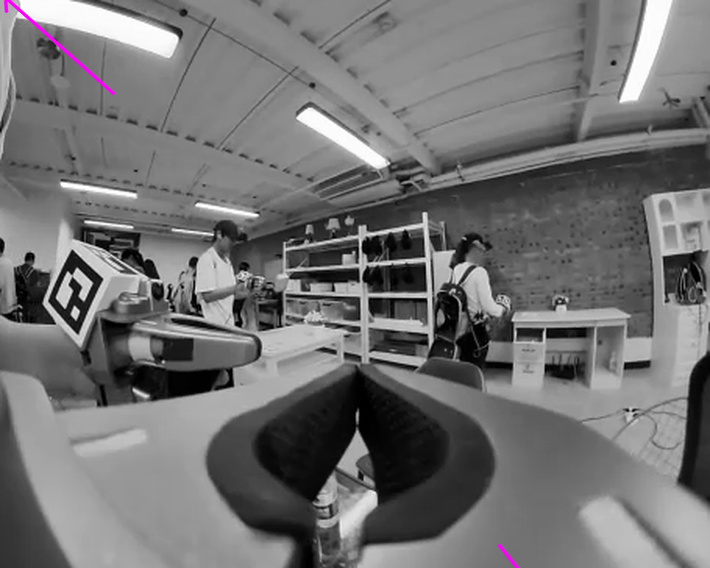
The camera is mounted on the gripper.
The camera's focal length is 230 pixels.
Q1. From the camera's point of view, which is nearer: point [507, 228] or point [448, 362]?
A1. point [448, 362]

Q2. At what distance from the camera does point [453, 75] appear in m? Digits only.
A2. 1.41

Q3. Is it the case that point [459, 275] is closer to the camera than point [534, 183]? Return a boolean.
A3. true

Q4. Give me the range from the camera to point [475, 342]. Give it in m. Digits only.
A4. 1.58

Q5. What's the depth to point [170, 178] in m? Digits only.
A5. 2.94

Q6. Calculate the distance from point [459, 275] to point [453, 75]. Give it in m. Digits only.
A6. 1.72

